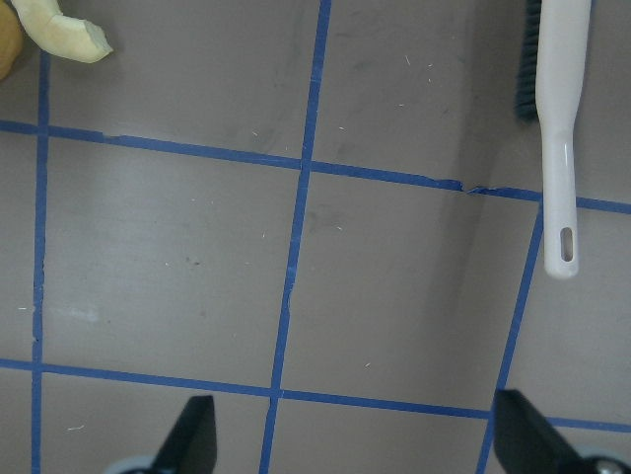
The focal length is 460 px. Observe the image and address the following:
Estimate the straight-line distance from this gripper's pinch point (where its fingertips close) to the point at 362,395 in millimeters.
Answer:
345

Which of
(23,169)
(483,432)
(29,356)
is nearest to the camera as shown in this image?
(23,169)

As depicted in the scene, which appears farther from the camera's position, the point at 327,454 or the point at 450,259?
the point at 327,454

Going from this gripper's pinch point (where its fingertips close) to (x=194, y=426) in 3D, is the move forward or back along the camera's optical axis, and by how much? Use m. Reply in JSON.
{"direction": "back", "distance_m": 0.035}

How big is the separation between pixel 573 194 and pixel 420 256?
14.5 cm

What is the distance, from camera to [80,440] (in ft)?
1.594

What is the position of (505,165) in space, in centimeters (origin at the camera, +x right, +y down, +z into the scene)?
(18.1, -7.0, 44.0)

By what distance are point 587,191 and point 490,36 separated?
0.582 ft

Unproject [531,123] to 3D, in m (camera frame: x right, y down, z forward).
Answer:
(0.204, -0.108, 0.433)

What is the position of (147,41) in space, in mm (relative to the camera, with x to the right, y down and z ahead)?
(-152, -176, 408)

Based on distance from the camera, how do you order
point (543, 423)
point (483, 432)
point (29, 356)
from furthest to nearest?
point (483, 432) > point (29, 356) > point (543, 423)

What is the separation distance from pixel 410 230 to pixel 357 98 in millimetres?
136

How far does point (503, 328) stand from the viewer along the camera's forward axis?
475mm

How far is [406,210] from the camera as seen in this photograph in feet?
1.462

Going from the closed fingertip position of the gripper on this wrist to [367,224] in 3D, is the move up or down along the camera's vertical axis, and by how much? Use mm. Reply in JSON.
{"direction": "up", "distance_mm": 71}

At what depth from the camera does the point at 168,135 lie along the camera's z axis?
424mm

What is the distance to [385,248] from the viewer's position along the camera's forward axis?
1.485 ft

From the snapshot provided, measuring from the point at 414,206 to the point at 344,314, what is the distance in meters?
0.129

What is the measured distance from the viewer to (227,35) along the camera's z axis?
408mm

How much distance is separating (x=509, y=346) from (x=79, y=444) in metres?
0.468

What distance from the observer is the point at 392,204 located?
1.457ft

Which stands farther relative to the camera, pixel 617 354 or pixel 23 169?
pixel 617 354

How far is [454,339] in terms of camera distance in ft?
1.560

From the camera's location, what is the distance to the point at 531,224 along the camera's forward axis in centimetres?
45.3

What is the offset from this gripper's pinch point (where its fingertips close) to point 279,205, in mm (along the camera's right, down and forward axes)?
(-48, -89, 281)

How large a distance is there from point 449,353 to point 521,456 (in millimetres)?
367

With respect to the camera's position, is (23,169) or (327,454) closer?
(23,169)
